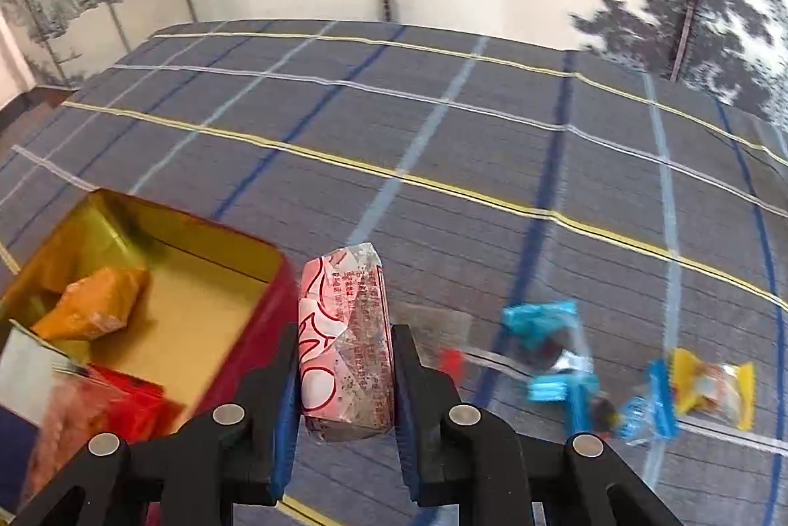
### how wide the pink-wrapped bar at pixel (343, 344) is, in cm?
To grasp the pink-wrapped bar at pixel (343, 344), the gripper must open about 2.3 cm.

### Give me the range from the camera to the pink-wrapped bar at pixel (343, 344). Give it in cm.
Relative to the camera, the pink-wrapped bar at pixel (343, 344) sits at a depth of 9.9 cm.

